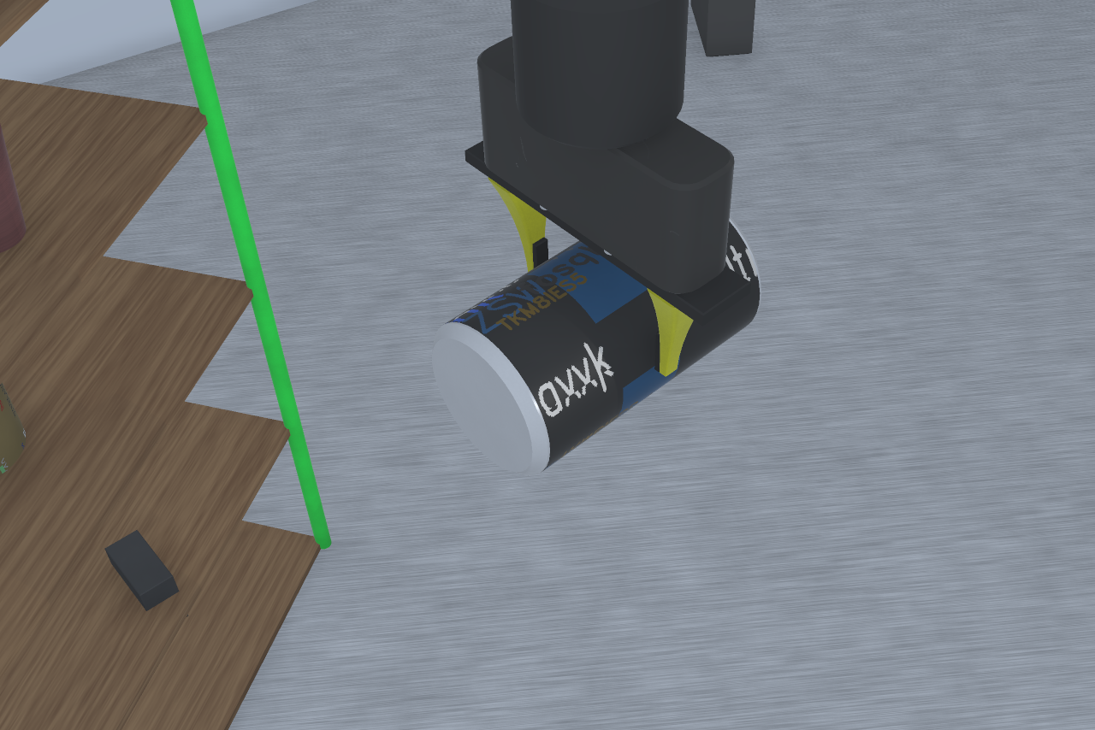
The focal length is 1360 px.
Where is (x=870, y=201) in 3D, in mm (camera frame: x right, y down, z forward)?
(459, -233, 1935)

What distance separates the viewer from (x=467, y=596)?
4.873ft

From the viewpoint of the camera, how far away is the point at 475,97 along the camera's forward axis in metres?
2.162

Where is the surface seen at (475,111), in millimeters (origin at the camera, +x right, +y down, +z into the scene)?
(-113, -398, 2134)

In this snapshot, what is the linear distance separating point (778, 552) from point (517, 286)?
3.487ft

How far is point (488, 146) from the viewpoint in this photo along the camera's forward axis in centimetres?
50.0

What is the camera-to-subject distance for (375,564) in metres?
1.521

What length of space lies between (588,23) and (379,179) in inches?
64.88

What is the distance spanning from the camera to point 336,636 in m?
1.456

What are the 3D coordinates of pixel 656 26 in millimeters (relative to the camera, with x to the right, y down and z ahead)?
(33, -102, 410)

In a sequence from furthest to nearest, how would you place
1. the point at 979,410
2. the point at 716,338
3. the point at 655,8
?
the point at 979,410, the point at 716,338, the point at 655,8

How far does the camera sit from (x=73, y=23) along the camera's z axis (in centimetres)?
220.7

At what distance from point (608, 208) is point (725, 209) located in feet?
0.132

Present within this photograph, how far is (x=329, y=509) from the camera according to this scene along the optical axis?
5.185 ft

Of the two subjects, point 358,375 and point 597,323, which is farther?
point 358,375

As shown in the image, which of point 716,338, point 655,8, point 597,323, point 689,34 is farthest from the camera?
point 689,34

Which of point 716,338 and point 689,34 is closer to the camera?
point 716,338

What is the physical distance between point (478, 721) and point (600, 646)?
0.496 ft

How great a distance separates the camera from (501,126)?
0.485 meters

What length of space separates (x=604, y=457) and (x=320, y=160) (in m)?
0.737

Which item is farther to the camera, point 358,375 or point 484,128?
point 358,375

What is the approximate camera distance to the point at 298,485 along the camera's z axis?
160.7 cm

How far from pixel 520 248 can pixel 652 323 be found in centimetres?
139.9
